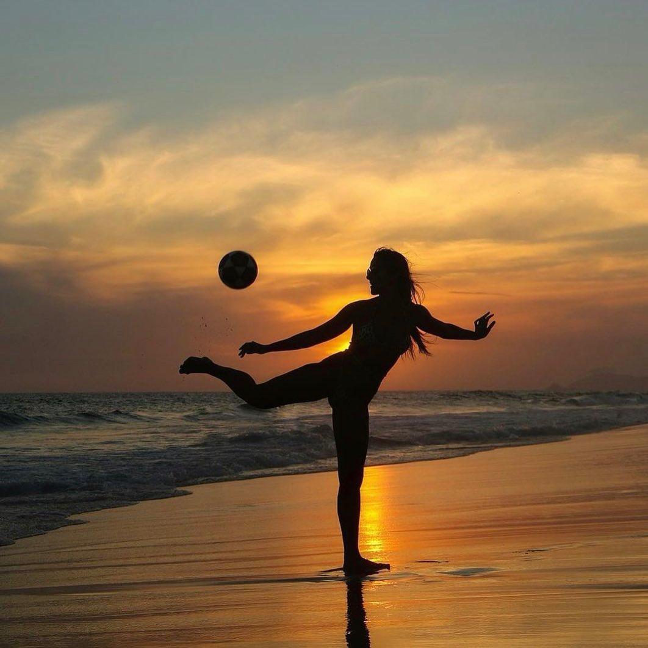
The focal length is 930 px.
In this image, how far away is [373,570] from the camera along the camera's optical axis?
20.5 feet

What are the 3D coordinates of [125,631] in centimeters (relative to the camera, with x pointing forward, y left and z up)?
(482, 103, -160)

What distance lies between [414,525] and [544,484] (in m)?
3.76

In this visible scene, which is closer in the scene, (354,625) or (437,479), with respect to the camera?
(354,625)

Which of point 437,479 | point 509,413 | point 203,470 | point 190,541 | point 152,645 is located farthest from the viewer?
point 509,413

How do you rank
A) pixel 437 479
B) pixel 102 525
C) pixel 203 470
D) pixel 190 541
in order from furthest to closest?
pixel 203 470, pixel 437 479, pixel 102 525, pixel 190 541

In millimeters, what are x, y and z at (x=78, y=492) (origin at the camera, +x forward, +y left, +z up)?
(13555, 3585, -2454)

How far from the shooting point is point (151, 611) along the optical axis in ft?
17.4

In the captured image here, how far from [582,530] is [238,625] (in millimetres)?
3929

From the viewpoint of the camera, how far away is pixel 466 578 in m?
5.71

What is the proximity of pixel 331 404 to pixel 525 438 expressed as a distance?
1969cm

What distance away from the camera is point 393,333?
6500mm

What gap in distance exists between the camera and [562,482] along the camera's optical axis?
12.0 m

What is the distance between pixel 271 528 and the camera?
921 cm

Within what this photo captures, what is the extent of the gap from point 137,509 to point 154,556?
161 inches

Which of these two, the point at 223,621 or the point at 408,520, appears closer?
the point at 223,621

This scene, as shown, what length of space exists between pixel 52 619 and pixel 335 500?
638 cm

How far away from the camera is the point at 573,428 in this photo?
28234 mm

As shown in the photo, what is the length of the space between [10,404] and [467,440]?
2060 inches

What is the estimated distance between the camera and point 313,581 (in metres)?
6.09

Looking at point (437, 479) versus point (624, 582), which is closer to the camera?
point (624, 582)

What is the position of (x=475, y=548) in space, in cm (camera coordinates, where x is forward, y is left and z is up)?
(718, -117, -173)

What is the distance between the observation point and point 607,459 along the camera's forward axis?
50.7 feet
